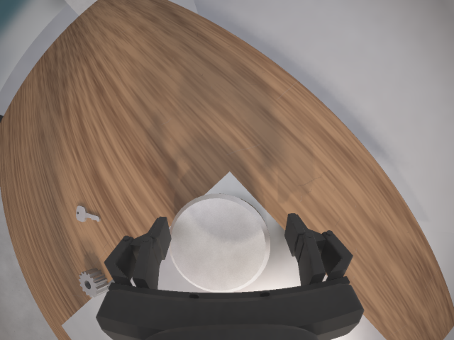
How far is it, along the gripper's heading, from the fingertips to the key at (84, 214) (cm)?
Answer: About 5.2cm
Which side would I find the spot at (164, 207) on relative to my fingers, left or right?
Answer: Left
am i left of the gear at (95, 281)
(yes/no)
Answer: No
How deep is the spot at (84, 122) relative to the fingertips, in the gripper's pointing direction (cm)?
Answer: About 12.8cm
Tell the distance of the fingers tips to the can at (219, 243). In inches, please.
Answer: About 0.6in
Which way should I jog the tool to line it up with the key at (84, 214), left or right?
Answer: Left
